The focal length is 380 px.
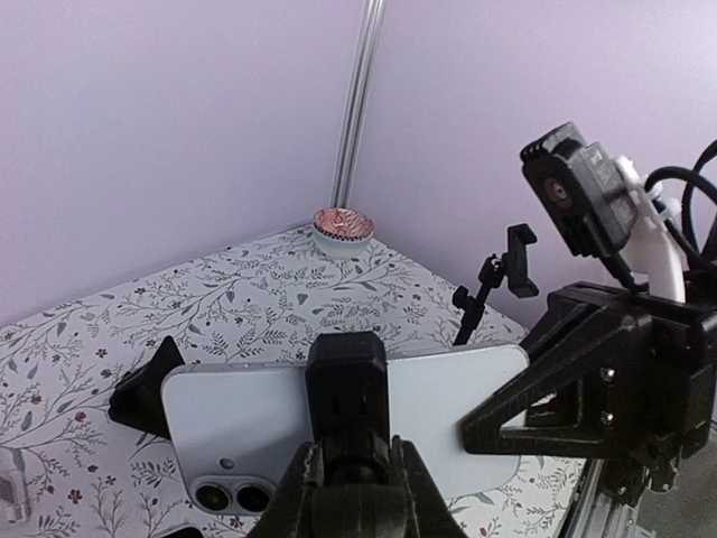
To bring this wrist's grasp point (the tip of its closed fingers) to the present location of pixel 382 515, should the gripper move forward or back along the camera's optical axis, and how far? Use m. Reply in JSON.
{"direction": "back", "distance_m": 0.035}

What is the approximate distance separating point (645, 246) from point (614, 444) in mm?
86

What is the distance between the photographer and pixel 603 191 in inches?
4.82

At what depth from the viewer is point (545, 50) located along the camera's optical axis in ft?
1.744

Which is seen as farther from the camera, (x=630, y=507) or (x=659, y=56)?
(x=659, y=56)

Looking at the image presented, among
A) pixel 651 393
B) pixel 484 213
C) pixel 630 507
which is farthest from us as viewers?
pixel 484 213

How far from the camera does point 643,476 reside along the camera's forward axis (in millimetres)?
371

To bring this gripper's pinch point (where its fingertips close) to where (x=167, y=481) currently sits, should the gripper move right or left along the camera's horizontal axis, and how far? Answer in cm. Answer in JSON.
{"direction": "left", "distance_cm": 19.5}

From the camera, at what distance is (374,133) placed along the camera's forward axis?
2.699 feet

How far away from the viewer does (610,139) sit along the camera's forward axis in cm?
51.2

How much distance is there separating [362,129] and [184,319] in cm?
56.9

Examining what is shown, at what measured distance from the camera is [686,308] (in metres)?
0.111

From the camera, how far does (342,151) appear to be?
0.865 meters

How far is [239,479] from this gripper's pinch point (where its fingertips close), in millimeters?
68

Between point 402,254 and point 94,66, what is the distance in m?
0.713

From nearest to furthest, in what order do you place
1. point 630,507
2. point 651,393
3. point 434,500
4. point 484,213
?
point 434,500 < point 651,393 < point 630,507 < point 484,213

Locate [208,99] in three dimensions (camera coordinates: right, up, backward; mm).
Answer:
(-240, 270, -557)

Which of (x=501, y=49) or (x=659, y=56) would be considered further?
(x=501, y=49)

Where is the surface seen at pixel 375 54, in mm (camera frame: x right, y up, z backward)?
(45, 457, -749)

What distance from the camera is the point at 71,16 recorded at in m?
0.325

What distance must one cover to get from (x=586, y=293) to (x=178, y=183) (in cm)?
60.9

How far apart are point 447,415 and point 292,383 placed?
61 millimetres

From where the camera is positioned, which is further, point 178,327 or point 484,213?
point 484,213

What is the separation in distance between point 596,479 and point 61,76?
89.2cm

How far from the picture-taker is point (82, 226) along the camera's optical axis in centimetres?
48.1

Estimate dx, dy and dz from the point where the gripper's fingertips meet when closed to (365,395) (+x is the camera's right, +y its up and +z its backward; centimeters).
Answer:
(0.3, 1.0, -2.4)

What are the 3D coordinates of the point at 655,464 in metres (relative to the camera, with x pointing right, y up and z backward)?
(0.126, -0.084, -0.110)
